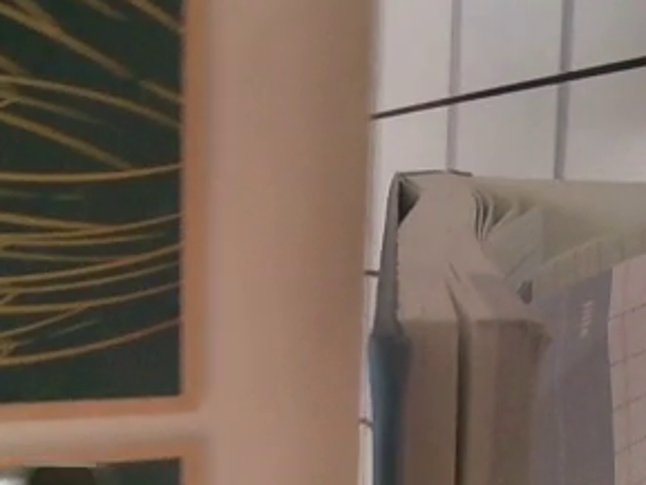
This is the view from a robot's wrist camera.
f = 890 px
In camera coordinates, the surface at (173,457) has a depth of twenty-four inches.
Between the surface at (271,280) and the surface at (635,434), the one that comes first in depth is the surface at (635,434).
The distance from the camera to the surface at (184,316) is twenty-four inches.
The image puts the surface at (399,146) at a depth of twenty-two inches.
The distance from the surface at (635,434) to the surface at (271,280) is twenty inches.
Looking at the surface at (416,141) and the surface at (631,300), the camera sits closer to the surface at (631,300).
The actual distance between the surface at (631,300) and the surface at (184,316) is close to twenty inches.
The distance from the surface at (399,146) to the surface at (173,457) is ten inches.
